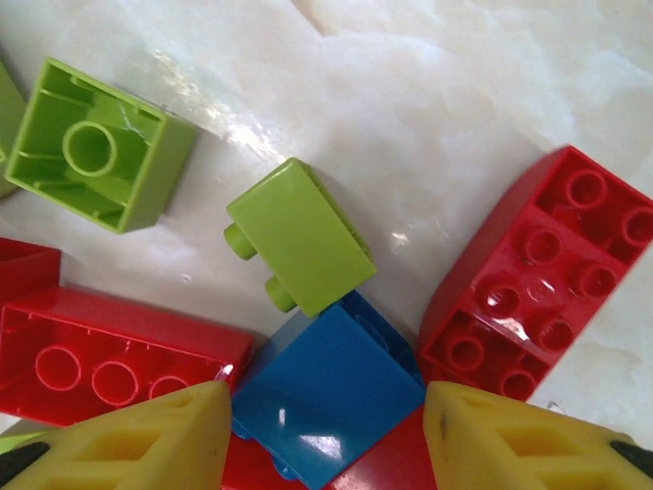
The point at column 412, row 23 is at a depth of 0.109 m.
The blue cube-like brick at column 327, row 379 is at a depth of 0.099 m.
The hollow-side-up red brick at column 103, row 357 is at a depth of 0.114 m.
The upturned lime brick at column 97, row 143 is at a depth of 0.101 m.
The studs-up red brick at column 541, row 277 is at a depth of 0.099 m.
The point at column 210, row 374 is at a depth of 0.112 m.
